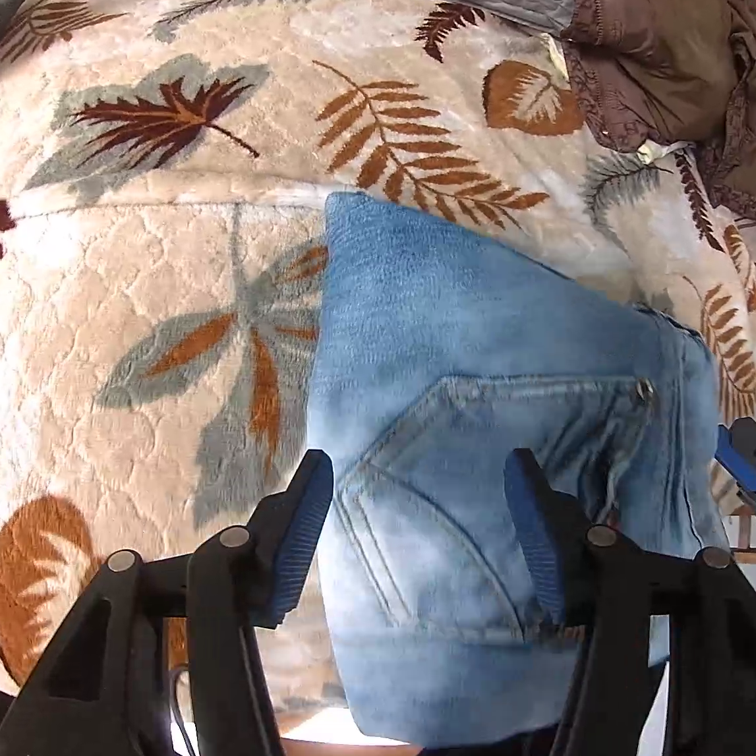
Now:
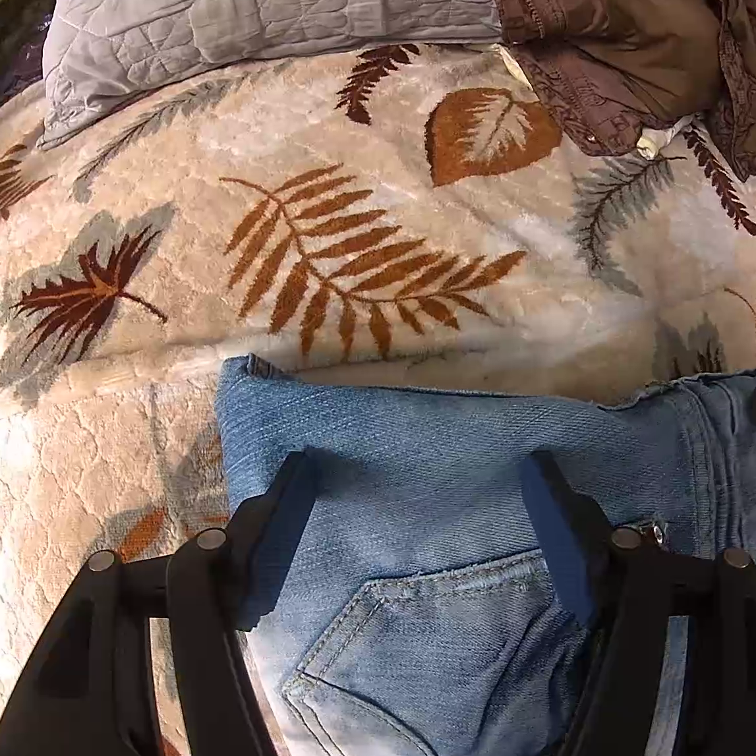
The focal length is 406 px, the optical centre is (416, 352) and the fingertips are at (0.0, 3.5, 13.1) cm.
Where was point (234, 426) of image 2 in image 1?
[360, 233]
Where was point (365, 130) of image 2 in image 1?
[438, 66]
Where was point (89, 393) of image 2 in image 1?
[168, 199]
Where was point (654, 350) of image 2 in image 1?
[629, 294]
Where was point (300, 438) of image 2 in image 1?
[425, 252]
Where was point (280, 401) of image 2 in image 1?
[411, 221]
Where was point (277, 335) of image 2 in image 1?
[369, 191]
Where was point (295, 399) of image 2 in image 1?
[425, 223]
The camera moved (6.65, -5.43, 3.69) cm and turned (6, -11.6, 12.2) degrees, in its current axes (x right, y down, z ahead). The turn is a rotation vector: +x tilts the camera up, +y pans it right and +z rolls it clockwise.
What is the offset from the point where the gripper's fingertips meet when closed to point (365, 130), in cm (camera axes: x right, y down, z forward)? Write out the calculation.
Same point in image 1: (438, 66)
Lens distortion: significant, but it mostly cancels in the depth
With the camera's turn undone = (438, 66) rotated by (-6, 11.6, -12.2) degrees = (463, 115)
Parallax in x = 463 - 365 = 98 px
Pixels from centre = 463 - 416 = 47 px
Depth = (focal length * move right - pixels from centre * move ahead) / parallax = (406 * 6.65 - 47 * 3.69) / 98 = (2699.9 - 173.43) / 98 = 2526.47 / 98 = 25.8 cm
Right of the camera ~ -3.7 cm
Down from the camera ~ -15.8 cm
Offset = (right, down, depth) - fingertips = (-3.7, -15.8, 25.8) - (0.0, 3.5, 13.1) = (-3.7, -19.3, 12.7) cm
Would the fingertips close on that exact spot? no
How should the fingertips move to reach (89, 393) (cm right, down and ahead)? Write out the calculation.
Same point in image 1: (168, 199)
Lens distortion: too large to triangulate
Estimated depth ~ 15.6 cm
Right of the camera ~ -16.6 cm
Down from the camera ~ 2.1 cm
Offset = (right, down, depth) - fingertips = (-16.6, 2.1, 15.6) - (0.0, 3.5, 13.1) = (-16.6, -1.4, 2.5) cm
Would the fingertips close on that exact spot? no
